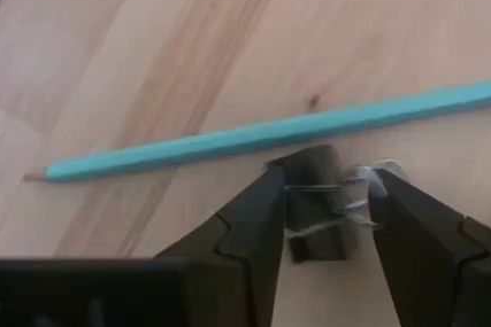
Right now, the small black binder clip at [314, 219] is 0.8 centimeters from the gripper tips.
